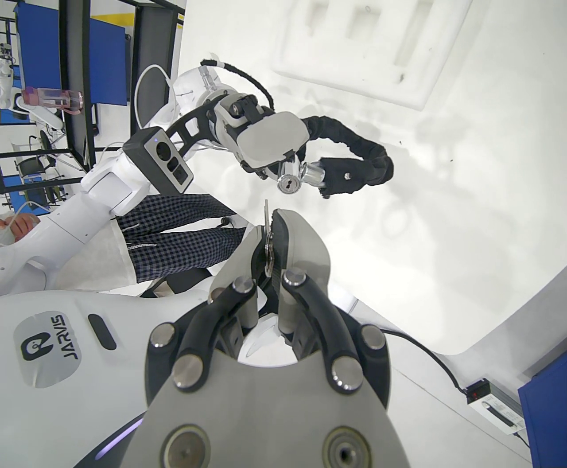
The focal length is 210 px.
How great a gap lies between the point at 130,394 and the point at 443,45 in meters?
0.640

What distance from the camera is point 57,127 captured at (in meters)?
2.078

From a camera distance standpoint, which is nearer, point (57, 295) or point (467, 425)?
point (57, 295)

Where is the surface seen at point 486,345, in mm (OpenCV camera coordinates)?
(1021, 596, 906)

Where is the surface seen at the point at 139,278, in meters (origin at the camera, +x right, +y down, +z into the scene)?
(-0.545, 0.224, 0.828)

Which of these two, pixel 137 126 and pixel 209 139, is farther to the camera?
pixel 137 126

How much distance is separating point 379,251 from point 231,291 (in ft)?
1.457

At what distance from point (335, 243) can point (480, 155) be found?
30.9 cm

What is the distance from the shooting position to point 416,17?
0.291m

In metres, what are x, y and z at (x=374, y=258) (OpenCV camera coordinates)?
(0.219, 0.079, 0.459)

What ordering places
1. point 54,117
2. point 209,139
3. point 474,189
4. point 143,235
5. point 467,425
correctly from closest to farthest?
point 209,139, point 474,189, point 143,235, point 467,425, point 54,117

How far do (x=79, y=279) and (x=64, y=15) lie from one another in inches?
41.94

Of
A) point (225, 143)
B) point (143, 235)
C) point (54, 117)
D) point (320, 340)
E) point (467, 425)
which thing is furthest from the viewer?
point (54, 117)

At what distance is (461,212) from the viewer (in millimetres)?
350

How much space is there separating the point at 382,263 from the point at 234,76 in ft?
1.905

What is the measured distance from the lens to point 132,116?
1229 mm

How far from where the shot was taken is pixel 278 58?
0.422 meters

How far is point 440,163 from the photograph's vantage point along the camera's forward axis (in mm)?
351

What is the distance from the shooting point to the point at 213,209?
1.179m

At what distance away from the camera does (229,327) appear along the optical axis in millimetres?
73

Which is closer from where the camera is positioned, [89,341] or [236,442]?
[236,442]

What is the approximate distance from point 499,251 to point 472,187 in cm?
12.2

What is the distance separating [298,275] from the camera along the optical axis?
0.282ft
